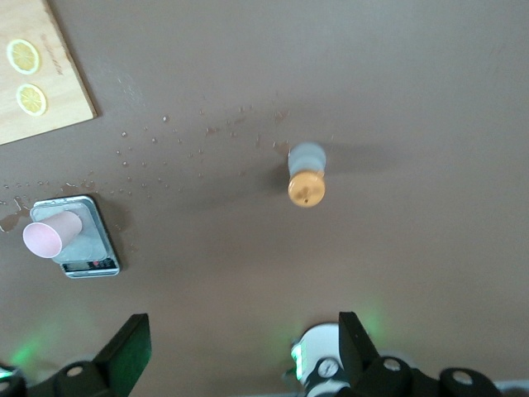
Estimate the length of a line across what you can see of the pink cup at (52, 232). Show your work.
Actual size ≈ 7.3 cm
Endpoints: (47, 218), (60, 252)
Apparent size = √((60 - 47)² + (252 - 218)²) = 36 px
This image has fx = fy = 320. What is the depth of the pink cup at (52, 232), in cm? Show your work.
Depth = focal length · actual size / apparent size = 320 · 7.3 / 36 = 64.9 cm
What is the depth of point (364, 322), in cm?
74.7
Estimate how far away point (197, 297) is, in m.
0.778
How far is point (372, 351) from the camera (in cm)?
11.4
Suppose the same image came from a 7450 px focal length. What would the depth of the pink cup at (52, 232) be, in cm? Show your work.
Depth = focal length · actual size / apparent size = 7450 · 7.3 / 36 = 1510.7 cm
